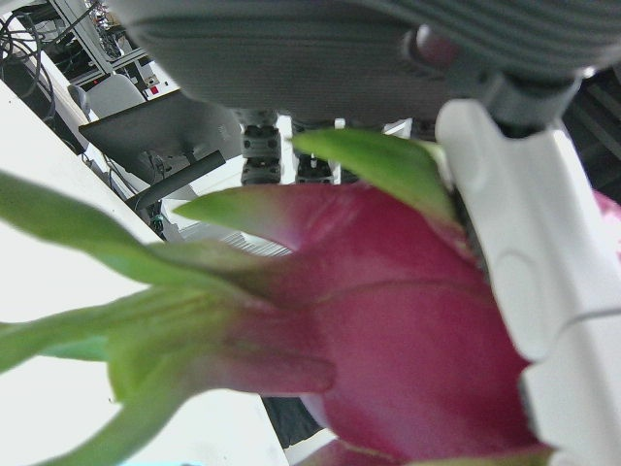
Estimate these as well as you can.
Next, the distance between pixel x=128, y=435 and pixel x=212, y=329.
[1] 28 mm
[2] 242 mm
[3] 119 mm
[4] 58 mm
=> [1] 28 mm
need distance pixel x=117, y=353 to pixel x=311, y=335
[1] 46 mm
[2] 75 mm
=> [1] 46 mm
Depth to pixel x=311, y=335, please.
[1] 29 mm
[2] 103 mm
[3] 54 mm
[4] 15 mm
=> [2] 103 mm
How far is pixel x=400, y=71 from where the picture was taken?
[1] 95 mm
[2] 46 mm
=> [1] 95 mm
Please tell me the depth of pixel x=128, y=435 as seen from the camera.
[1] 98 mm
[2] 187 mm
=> [1] 98 mm
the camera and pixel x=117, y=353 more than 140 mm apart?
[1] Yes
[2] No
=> [2] No
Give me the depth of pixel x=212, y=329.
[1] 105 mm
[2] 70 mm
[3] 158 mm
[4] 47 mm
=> [1] 105 mm
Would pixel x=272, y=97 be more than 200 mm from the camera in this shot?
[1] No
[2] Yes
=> [1] No
